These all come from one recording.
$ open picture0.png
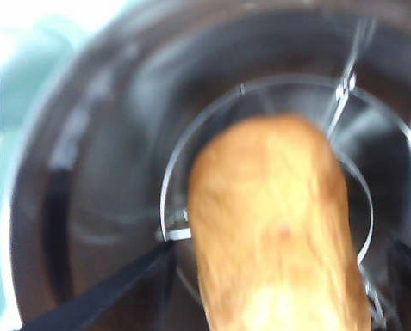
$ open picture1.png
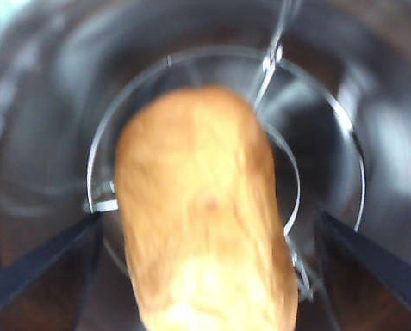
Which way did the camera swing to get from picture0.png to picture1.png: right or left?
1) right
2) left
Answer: 1
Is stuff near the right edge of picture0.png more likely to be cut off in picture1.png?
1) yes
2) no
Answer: 2
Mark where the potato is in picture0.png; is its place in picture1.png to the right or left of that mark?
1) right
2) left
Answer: 2
